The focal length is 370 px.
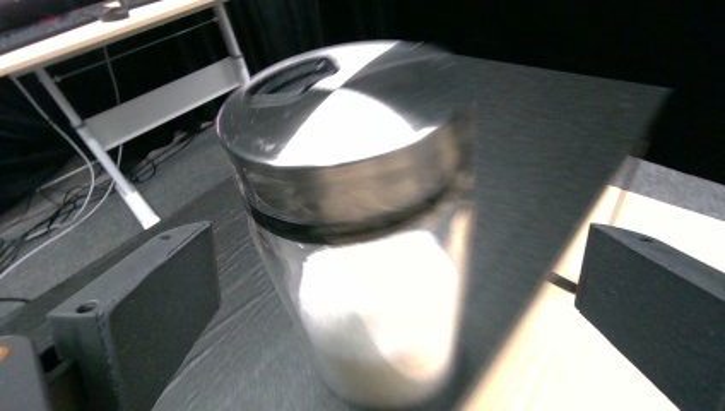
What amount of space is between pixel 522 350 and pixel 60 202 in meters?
2.13

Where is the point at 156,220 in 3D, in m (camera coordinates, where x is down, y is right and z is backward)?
(0.059, -0.857, -1.534)

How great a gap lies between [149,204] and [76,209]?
393mm

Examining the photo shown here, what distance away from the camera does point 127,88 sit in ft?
5.35

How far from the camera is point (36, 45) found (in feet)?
4.00

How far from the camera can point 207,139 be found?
6.693 feet

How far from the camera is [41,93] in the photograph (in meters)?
1.52

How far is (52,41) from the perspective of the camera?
47.69 inches

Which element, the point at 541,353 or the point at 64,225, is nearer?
the point at 541,353

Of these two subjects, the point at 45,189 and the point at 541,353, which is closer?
the point at 541,353

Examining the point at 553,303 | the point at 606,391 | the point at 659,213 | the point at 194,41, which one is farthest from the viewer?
the point at 194,41

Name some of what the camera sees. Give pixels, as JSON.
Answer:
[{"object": "metal-lidded jar", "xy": [359, 232]}]

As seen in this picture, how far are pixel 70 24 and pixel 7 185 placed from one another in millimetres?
798

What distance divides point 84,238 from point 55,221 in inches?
10.54

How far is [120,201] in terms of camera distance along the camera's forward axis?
5.613ft

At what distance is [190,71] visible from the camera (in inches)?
70.67

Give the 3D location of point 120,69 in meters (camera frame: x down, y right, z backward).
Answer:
(-0.587, -1.043, -1.585)

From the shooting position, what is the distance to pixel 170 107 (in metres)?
1.69
